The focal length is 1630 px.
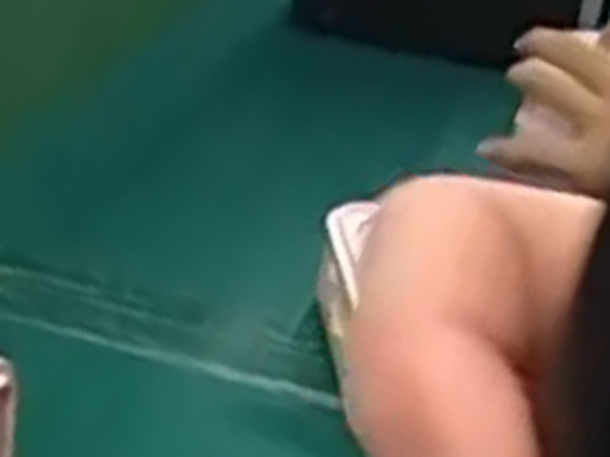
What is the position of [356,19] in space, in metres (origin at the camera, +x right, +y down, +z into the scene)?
(0.031, -0.127, 0.988)

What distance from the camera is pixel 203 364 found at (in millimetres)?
671

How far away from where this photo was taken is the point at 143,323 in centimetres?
69.8

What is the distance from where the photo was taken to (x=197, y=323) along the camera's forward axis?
702mm

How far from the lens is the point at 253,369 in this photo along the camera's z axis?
0.675m

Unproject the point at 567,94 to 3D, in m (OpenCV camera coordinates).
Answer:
(0.136, -0.069, 0.836)

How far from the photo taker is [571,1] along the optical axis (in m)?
0.978

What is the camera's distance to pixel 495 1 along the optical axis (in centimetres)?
96.4

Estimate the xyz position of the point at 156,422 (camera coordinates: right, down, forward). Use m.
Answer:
(-0.056, 0.073, 0.623)

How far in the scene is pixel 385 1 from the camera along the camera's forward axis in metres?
0.976

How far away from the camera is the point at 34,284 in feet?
2.322

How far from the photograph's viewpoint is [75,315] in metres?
0.696
